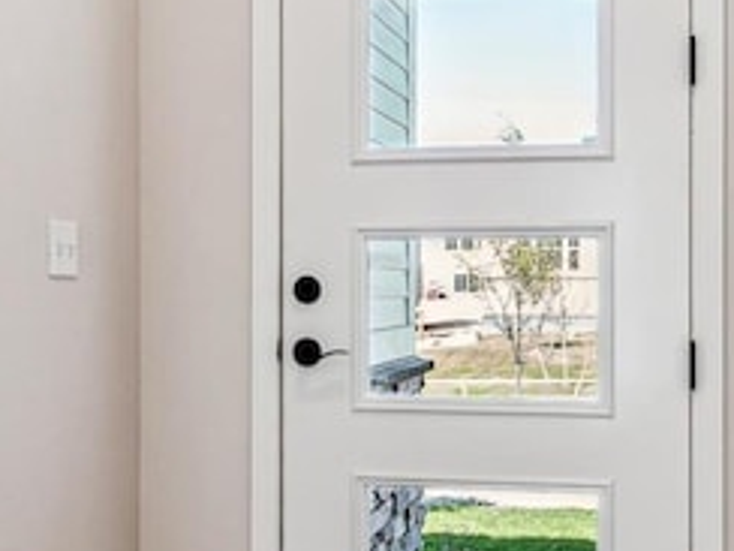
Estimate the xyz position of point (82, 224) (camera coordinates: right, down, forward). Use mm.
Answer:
(-562, -101, 2911)

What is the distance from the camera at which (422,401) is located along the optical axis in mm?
3153

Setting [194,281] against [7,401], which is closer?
[7,401]

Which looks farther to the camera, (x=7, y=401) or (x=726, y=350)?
(x=726, y=350)

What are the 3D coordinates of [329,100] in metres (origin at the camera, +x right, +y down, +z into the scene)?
(-0.08, -0.37, 3.17)

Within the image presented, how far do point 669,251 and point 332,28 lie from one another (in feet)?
2.72

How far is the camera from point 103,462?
3016mm

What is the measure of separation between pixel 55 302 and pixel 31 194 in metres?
0.23

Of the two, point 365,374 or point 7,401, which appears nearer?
point 7,401

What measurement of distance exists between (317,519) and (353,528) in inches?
3.1

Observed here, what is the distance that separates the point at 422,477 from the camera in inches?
124

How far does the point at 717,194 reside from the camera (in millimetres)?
3028

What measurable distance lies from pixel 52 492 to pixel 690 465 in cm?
126

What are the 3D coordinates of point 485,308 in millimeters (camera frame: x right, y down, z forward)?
(242, 69, 3137)

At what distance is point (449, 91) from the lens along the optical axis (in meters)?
3.14

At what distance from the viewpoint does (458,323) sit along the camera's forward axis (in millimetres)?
3144

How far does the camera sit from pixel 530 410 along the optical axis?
312cm

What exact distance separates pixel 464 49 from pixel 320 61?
302 millimetres

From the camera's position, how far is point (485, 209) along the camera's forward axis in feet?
10.2

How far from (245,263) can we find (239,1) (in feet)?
1.85

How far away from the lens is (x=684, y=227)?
3.05m
